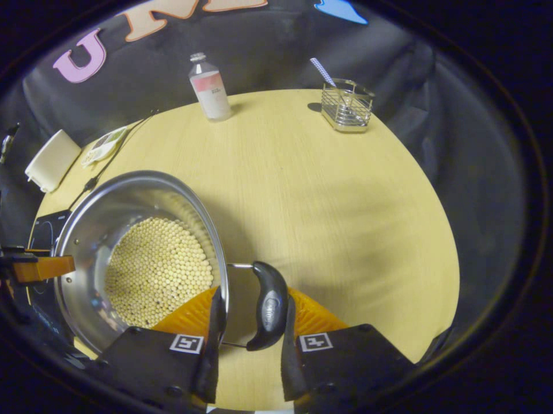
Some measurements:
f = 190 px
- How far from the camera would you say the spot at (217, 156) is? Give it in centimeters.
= 29.8
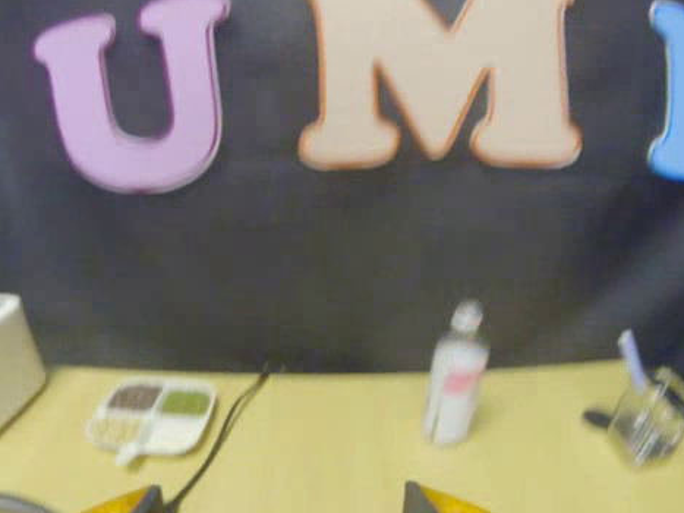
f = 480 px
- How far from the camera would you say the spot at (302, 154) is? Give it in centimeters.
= 56.6
